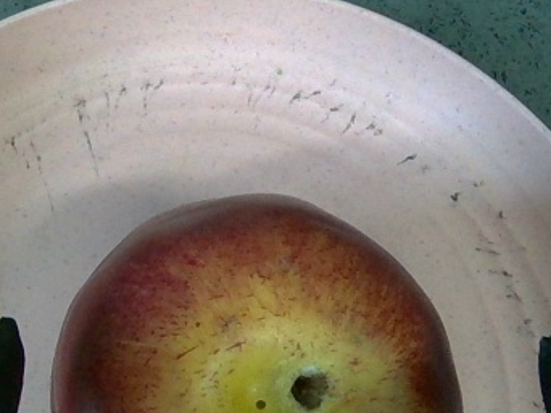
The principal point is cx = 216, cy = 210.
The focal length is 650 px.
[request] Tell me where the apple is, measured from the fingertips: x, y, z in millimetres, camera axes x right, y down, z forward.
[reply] [-2, 6, -4]
